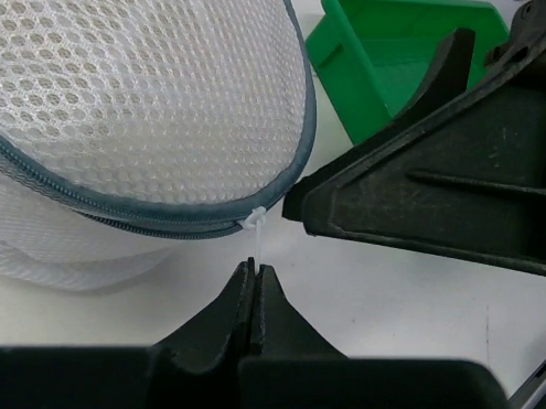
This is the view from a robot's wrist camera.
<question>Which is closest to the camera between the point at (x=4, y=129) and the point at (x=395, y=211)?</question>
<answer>point at (x=4, y=129)</answer>
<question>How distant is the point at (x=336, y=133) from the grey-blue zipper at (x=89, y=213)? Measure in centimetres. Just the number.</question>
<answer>32.5</answer>
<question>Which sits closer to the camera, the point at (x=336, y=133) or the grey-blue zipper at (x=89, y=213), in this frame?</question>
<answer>grey-blue zipper at (x=89, y=213)</answer>
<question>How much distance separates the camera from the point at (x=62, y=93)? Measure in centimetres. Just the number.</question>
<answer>11.3</answer>
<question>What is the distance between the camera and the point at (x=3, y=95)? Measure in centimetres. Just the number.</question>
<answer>10.7</answer>
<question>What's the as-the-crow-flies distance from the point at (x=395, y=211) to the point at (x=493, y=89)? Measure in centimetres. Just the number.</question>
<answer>4.6</answer>
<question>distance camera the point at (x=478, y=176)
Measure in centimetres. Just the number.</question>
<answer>13.4</answer>
